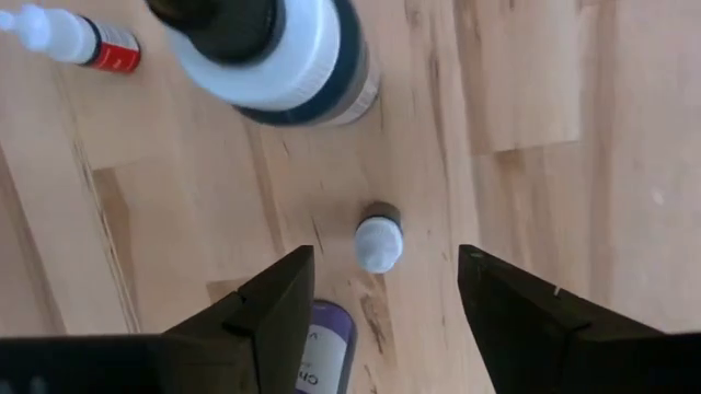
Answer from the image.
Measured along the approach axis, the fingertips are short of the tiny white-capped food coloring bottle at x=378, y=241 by 0.5 inches.
